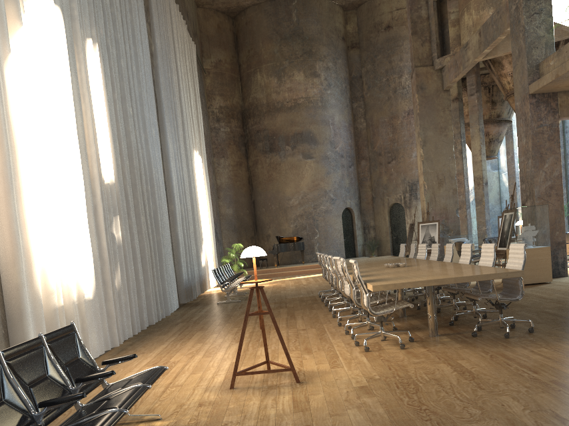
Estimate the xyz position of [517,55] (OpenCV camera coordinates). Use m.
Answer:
(4.95, -3.32, 12.84)

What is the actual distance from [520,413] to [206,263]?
15.1 m

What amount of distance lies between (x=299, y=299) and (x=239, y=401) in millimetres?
8230

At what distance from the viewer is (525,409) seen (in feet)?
12.4

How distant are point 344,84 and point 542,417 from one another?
24.5m

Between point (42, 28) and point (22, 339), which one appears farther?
point (42, 28)

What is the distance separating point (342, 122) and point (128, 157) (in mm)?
17404

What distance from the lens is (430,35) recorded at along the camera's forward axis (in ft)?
64.3

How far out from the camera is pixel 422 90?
19.4 meters

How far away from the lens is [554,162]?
12.3m

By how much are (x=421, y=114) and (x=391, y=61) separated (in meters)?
7.85

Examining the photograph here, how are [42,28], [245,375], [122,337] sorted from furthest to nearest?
[122,337] > [42,28] > [245,375]

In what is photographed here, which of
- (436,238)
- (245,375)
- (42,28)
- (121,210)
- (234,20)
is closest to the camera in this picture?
(245,375)

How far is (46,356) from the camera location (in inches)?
152

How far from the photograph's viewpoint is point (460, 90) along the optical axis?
20507 mm

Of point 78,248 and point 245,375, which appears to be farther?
point 78,248

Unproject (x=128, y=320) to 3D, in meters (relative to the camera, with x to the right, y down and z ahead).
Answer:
(-2.36, 1.62, 8.80)

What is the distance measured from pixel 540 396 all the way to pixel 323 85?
23.2m

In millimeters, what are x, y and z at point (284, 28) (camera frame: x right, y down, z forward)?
(37, -7705, 26089)

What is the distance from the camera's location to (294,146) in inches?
1017

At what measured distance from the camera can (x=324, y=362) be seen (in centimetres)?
598

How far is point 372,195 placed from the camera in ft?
90.8

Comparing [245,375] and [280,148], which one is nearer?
[245,375]
